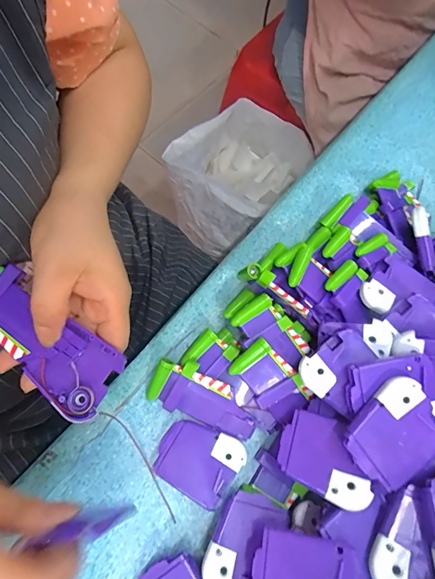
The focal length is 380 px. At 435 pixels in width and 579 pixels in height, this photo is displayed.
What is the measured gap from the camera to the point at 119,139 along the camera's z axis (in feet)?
1.043

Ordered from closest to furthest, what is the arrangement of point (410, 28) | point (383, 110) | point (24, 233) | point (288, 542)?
point (288, 542) < point (24, 233) < point (383, 110) < point (410, 28)

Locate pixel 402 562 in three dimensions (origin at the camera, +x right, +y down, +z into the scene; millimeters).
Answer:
(111, 164, 225)

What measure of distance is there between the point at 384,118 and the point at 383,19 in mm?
295

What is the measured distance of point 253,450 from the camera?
1.004ft

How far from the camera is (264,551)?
238mm

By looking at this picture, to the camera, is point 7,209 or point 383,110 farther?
point 383,110

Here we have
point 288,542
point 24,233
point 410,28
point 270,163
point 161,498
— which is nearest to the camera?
point 288,542

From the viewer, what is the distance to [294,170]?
2.954 ft

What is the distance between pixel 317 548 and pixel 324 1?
2.491 ft

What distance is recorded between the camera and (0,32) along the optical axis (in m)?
0.210

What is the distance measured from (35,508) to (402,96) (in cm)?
53.0

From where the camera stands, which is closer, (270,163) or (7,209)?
(7,209)

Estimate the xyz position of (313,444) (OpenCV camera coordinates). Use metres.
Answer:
(0.067, 0.109, 0.264)

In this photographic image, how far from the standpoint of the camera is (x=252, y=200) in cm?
79.2

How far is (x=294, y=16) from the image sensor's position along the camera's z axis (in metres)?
0.710

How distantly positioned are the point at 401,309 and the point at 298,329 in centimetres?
8.1

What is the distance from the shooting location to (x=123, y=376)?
0.316 meters

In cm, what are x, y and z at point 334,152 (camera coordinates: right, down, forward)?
(12.8, -15.0, 41.2)

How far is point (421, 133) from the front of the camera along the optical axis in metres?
0.428

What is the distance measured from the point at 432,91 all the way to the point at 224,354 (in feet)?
1.349

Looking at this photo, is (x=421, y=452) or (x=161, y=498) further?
(x=161, y=498)

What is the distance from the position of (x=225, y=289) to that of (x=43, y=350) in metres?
0.163
